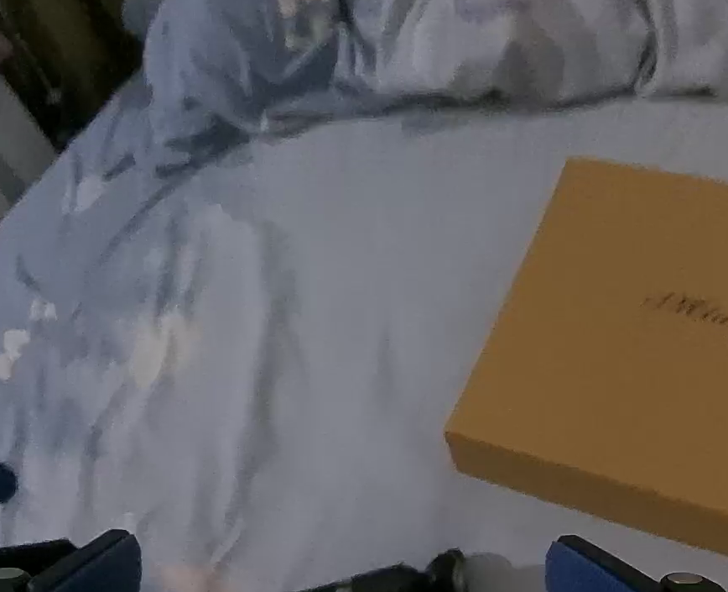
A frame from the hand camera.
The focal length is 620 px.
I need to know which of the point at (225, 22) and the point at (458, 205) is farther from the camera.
The point at (225, 22) is more distant.
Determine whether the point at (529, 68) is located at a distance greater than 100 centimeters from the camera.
No
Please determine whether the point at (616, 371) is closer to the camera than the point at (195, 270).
Yes
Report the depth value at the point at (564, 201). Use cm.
About 42.2 centimeters from the camera.
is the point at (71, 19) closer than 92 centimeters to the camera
No
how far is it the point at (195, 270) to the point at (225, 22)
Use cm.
I'd say 30.9 centimeters.
